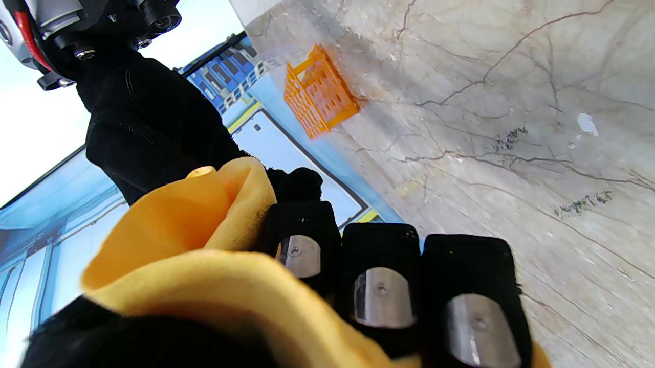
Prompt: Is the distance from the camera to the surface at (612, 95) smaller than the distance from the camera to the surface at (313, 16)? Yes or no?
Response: Yes.

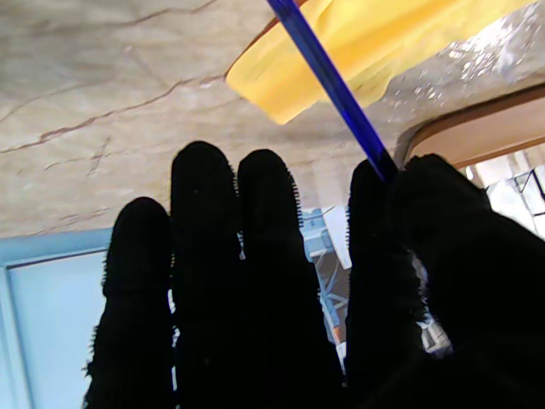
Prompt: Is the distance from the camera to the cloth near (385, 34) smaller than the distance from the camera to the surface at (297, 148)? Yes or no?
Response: Yes.

